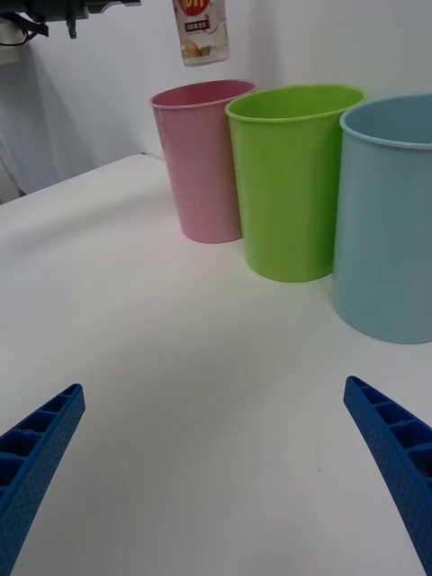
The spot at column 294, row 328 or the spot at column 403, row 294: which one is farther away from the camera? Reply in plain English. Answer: Of the spot at column 294, row 328 and the spot at column 403, row 294, the one sitting further away is the spot at column 294, row 328.
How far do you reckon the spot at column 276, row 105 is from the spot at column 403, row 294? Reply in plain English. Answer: The vector from the spot at column 276, row 105 to the spot at column 403, row 294 has a length of 31.8 centimeters.
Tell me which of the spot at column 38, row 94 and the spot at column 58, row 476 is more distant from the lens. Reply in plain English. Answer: Between the spot at column 38, row 94 and the spot at column 58, row 476, the greater distance from the camera belongs to the spot at column 38, row 94.
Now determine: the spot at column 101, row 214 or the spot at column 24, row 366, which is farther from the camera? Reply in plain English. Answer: From the camera's viewpoint, the farther of the spot at column 101, row 214 and the spot at column 24, row 366 is the spot at column 101, row 214.
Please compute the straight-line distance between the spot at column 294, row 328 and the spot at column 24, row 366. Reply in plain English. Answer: Taking depth into account, the spot at column 294, row 328 and the spot at column 24, row 366 are 33.4 centimeters apart.
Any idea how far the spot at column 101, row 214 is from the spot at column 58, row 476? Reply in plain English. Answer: The spot at column 58, row 476 lies at a distance from the spot at column 101, row 214 of about 53.9 centimeters.
